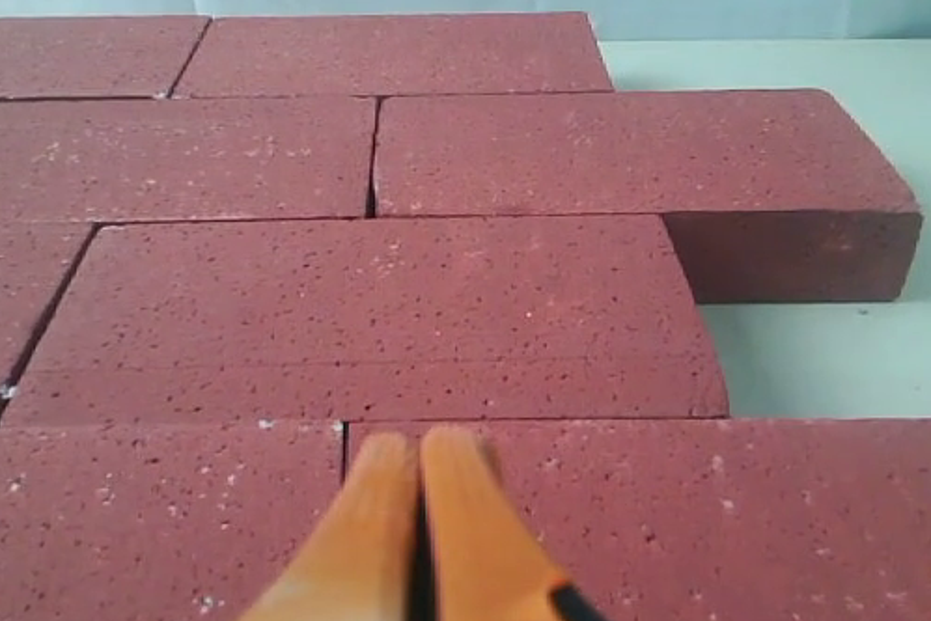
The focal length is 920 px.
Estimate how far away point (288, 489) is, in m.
0.272
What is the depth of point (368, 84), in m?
0.500
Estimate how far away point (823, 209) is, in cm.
39.1
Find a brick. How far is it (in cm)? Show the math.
Pixel: (780, 202)
Opposite edges: (377, 195), (913, 195)
Apparent span = 913 - 377 = 536 px
Physical span: about 23.2 cm
Depth = focal length * physical span / apparent span = 920 * 23.2 / 536 = 39.8 cm
